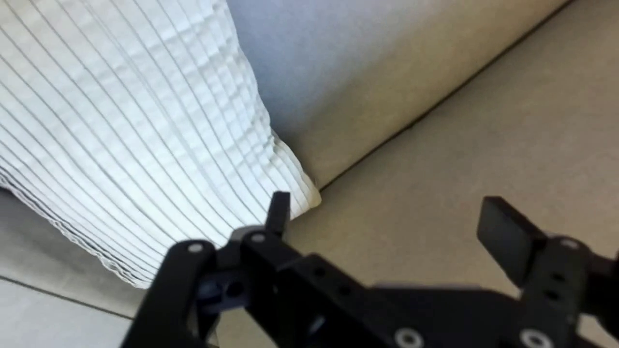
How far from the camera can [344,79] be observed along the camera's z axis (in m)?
0.47

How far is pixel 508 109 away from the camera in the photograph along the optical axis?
1.476 feet

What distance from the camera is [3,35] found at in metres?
0.24

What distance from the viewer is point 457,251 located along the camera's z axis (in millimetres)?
403

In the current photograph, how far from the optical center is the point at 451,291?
97 mm

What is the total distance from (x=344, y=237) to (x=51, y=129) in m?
0.35

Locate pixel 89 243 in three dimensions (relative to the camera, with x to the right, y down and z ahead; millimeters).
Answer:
(-227, 71, 361)

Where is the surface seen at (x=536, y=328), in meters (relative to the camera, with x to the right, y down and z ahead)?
(0.046, 0.032, 0.073)

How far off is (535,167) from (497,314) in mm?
374

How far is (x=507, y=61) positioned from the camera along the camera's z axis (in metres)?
0.48

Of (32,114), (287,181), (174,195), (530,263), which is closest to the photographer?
(530,263)

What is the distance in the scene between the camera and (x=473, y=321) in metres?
0.09

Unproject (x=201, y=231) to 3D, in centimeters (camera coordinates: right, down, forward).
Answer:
(-11.7, 6.0, 37.6)

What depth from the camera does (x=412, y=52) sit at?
473 mm

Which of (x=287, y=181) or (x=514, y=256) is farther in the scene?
(x=287, y=181)

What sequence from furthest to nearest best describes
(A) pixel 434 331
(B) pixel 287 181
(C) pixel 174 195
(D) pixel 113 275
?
(D) pixel 113 275 → (B) pixel 287 181 → (C) pixel 174 195 → (A) pixel 434 331

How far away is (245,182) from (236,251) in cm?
26.3

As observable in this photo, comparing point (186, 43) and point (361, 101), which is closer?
point (186, 43)

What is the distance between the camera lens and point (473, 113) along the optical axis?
1.563ft

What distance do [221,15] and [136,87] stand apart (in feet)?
0.29

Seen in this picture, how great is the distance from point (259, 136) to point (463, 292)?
1.001 feet

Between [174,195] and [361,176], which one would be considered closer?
[174,195]

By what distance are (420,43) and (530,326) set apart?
0.45 metres
